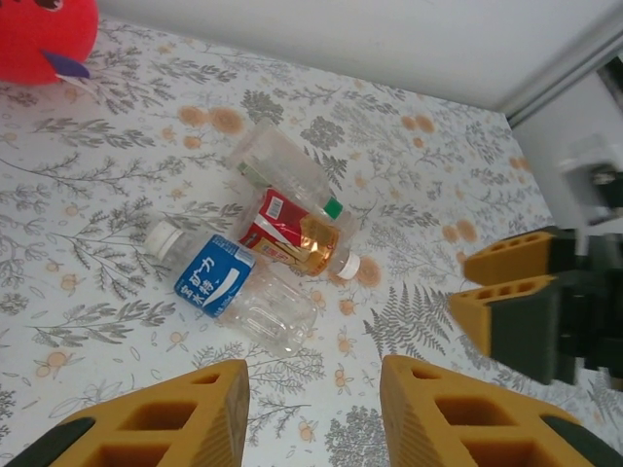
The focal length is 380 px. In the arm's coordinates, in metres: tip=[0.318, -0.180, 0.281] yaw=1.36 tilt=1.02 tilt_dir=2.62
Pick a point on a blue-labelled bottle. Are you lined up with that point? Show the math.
Blue-labelled bottle: at (234, 292)
Spot straight below the gripper: (167, 424)
Offset right in the picture ≈ 0.030 m
Offset up in the picture ≈ 0.097 m
Picture right, in the arm's axes = (cos(yaw), sin(yaw)) = (cos(1.36), sin(1.36)) = (0.209, 0.978)
Picture up, in the arm's axes = (-sin(yaw), cos(yaw)) = (-0.978, 0.209)
Move = offset right × picture right + offset up × picture up = 0.030 × (0.209, 0.978) + 0.097 × (-0.978, 0.209) = (-0.089, 0.050) m
Target = tip + move = (0.318, -0.180) + (-0.089, 0.050) = (0.229, -0.130) m
Length of the move = √((-0.089)² + 0.050²) = 0.102 m
Lined up (within 0.02 m)? 0.102 ≥ 0.02, so no
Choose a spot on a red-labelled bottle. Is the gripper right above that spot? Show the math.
Red-labelled bottle: at (292, 233)
Spot straight below the gripper: (167, 424)
Offset right in the picture ≈ 0.082 m
Offset up in the picture ≈ 0.165 m
Picture right, in the arm's axes = (cos(yaw), sin(yaw)) = (cos(1.36), sin(1.36)) = (0.209, 0.978)
Picture up, in the arm's axes = (-sin(yaw), cos(yaw)) = (-0.978, 0.209)
Move = offset right × picture right + offset up × picture up = 0.082 × (0.209, 0.978) + 0.165 × (-0.978, 0.209) = (-0.144, 0.115) m
Target = tip + move = (0.318, -0.180) + (-0.144, 0.115) = (0.174, -0.065) m
Length of the move = √((-0.144)² + 0.115²) = 0.184 m
Lined up (within 0.02 m)? 0.184 ≥ 0.02, so no
